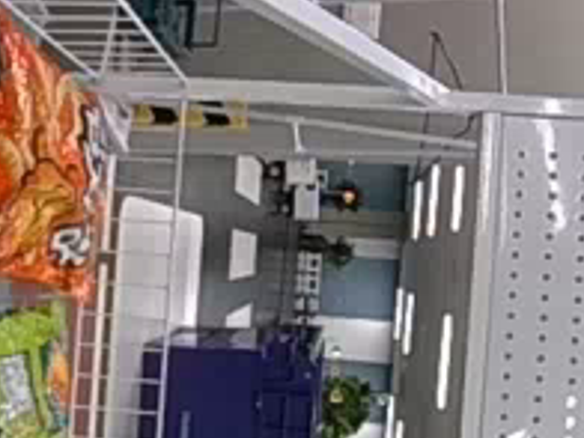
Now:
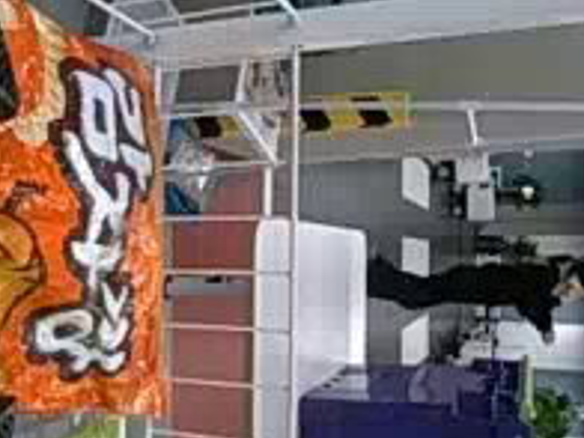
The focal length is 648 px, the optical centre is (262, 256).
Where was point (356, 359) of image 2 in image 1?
[188, 321]
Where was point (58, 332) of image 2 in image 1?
[62, 239]
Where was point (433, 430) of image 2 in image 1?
[246, 369]
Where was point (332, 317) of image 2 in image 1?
[172, 286]
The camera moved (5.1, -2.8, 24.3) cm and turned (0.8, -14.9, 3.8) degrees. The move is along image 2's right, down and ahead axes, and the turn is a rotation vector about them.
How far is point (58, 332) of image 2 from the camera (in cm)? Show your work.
Same point in image 1: (62, 239)
Lens distortion: small
With the camera's turn undone = (62, 239) rotated by (-0.8, 14.9, -3.8) degrees = (236, 256)
Shift in x = 236 - 58 = 178 px
Pixels from centre = 236 - 262 = -26 px
Depth = (focal length · move right - pixels from centre · move ahead) / shift = (648 · 5.1 - (-26) · 24.3) / 178 = (3304.8 - (-631.8)) / 178 = 3936.6 / 178 = 22.1 cm
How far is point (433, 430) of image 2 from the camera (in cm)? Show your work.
Same point in image 1: (246, 369)
Lens distortion: small
With the camera's turn undone = (246, 369) rotated by (-0.8, 14.9, -3.8) degrees = (426, 377)
Shift in y = 377 - 430 = -53 px
Pixels from centre = 377 - 256 = 121 px
Depth = (focal length · move down - pixels from centre · move ahead) / shift = (648 · (-2.8) - 121 · 24.3) / (-53) = (-1814.4 - 2940.3) / (-53) = -4754.7 / (-53) = 89.7 cm
